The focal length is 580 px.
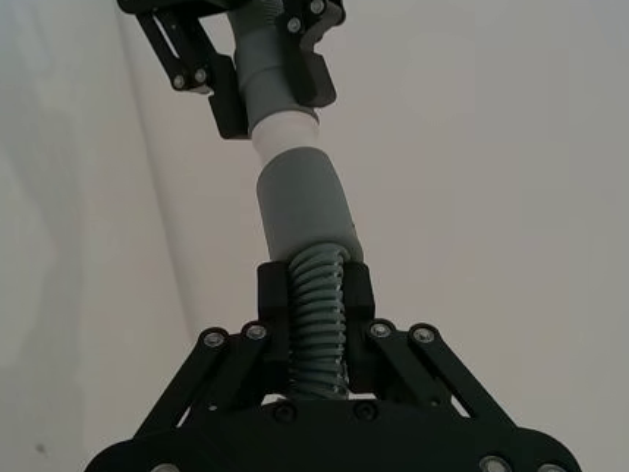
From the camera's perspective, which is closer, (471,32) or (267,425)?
(267,425)

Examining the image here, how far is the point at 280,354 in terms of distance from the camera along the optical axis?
0.15m

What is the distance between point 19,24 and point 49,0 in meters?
0.08

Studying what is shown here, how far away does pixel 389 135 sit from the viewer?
1.828 feet

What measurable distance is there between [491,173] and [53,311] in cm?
37.2

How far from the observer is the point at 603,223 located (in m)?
0.48

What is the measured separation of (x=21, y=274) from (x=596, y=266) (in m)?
0.43

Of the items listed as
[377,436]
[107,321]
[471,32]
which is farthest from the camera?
[471,32]

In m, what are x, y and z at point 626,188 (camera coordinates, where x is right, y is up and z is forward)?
(0.256, 0.039, 0.483)

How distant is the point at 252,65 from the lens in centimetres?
21.1

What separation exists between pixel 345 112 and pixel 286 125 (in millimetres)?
388

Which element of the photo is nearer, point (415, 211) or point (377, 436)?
point (377, 436)

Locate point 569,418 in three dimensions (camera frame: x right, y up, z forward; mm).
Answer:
(201, -144, 470)

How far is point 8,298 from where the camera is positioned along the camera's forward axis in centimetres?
31.7

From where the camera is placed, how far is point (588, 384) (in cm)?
46.8

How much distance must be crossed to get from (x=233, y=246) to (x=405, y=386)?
1.516 ft

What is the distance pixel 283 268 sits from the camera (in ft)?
0.56

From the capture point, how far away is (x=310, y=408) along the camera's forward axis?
11.9 cm

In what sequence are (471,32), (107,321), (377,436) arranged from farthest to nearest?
(471,32)
(107,321)
(377,436)

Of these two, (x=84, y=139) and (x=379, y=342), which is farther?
(x=84, y=139)

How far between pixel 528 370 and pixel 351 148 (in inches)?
10.03

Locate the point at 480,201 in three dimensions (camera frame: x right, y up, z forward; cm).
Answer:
(14.5, 3.1, 51.3)

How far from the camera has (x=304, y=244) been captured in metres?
0.17
